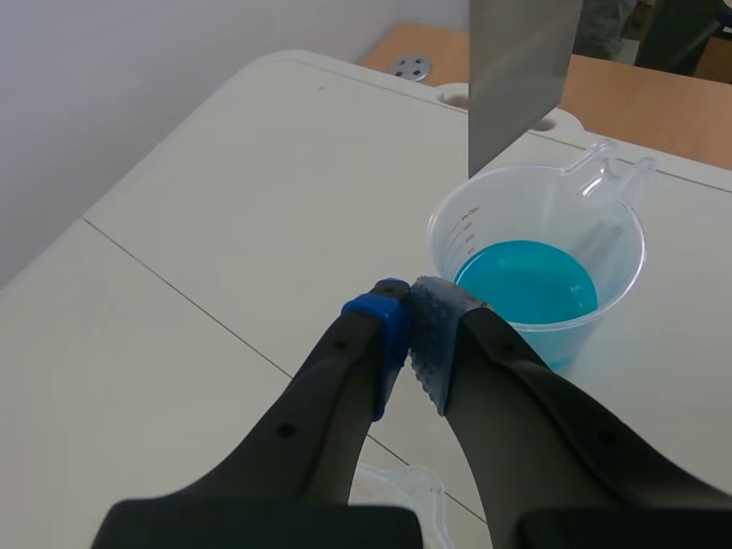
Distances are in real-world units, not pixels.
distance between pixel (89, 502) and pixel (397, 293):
11.2 inches.
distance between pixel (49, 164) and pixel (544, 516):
23.9 inches.
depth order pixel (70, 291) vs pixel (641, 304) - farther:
Pixel (70, 291).
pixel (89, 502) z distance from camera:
11.0 inches.
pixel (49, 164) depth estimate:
19.5 inches.
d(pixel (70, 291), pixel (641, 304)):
16.8 inches.
